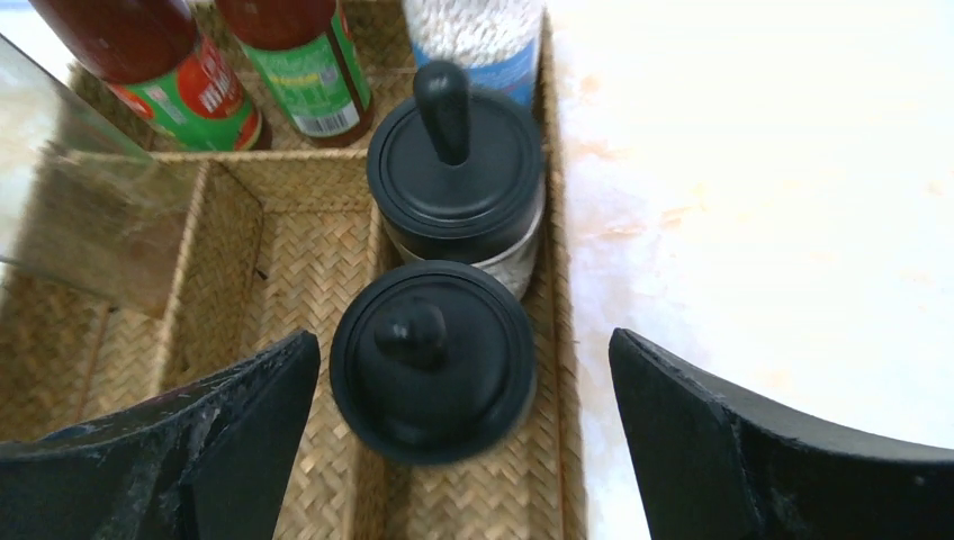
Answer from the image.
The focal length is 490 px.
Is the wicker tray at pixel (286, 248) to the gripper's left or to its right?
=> left
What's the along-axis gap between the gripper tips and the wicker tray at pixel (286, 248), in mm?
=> 112
